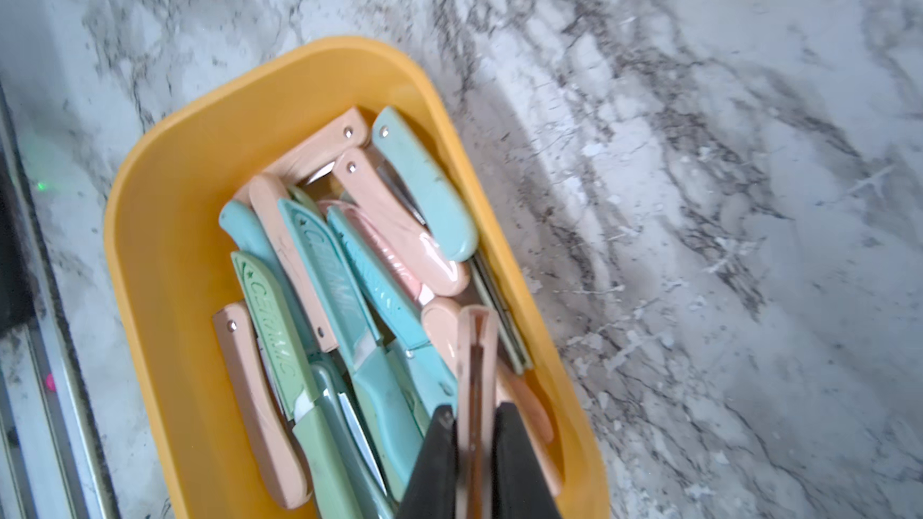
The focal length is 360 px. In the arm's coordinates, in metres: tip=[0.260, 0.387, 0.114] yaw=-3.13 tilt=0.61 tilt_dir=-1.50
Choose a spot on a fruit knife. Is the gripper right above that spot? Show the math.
Fruit knife: pixel (477, 347)
Where the gripper would land: (467, 426)
Error right in the picture ≈ 0.002 m
Error up in the picture ≈ 0.022 m
Picture right, in the arm's axes = (cos(yaw), sin(yaw)) = (cos(-3.13), sin(-3.13)) = (-1.000, -0.012)
Picture up, in the arm's axes = (-sin(yaw), cos(yaw)) = (0.012, -1.000)
Move = error right × picture right + error up × picture up = 0.002 × (-1.000, -0.012) + 0.022 × (0.012, -1.000) = (-0.002, -0.022) m
Goal = tip + move = (0.260, 0.387) + (-0.002, -0.022) = (0.258, 0.365) m
Distance to move = √((-0.002)² + (-0.022)²) = 0.022 m
Lined up (within 0.02 m)? 0.022 ≥ 0.02, so no
